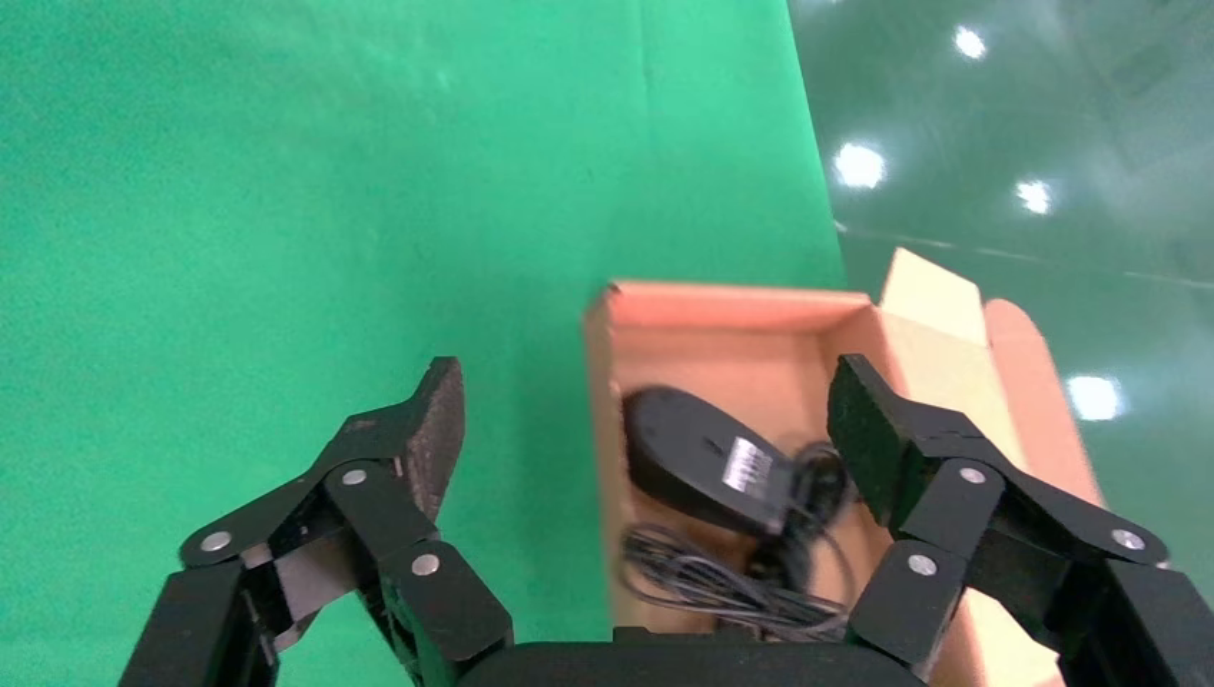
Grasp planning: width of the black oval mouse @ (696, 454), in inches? 2.3 in
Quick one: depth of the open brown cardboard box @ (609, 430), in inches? 12.7 in
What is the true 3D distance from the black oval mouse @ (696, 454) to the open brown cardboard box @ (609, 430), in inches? 1.8 in
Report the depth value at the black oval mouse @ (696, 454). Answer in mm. 323 mm
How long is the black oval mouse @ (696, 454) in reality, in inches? 3.9 in
